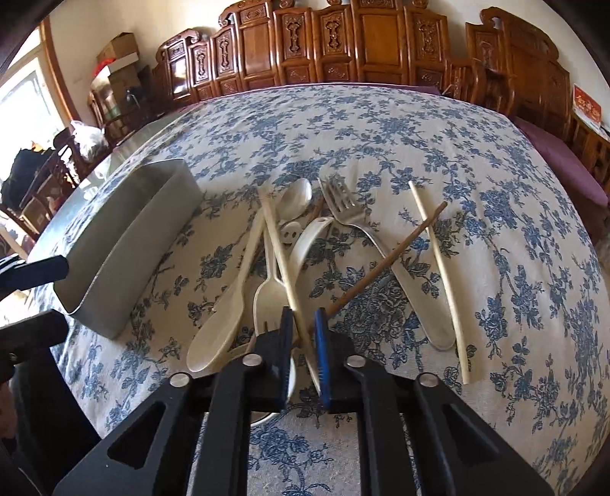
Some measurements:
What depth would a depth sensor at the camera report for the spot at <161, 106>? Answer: 139.6 centimeters
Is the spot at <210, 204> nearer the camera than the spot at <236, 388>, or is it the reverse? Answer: the spot at <236, 388>
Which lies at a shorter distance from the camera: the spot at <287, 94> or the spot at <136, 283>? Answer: the spot at <136, 283>
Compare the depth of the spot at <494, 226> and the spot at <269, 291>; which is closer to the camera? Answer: the spot at <269, 291>
